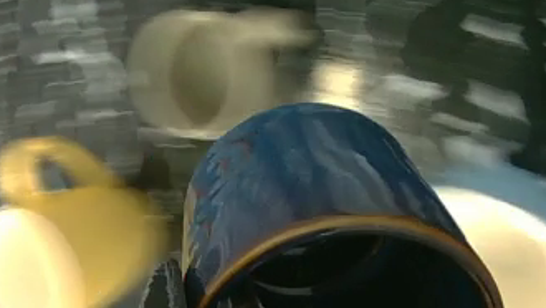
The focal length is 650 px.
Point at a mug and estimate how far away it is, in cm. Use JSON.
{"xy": [311, 214], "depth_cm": 11.8}
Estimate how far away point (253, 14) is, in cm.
36.9
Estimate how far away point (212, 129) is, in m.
0.363
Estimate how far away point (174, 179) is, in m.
0.425
